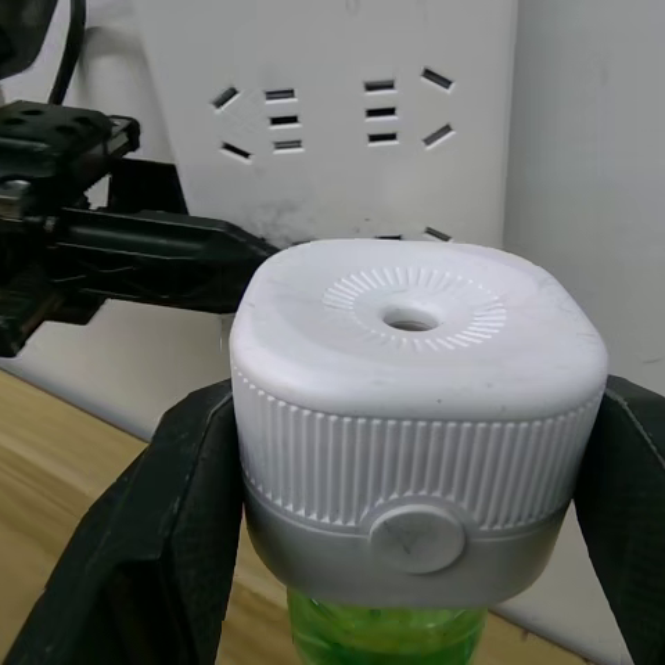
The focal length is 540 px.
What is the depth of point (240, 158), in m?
0.134
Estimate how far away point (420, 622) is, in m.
0.087
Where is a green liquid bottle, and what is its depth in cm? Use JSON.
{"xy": [331, 633], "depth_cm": 9.2}
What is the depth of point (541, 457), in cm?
7.1
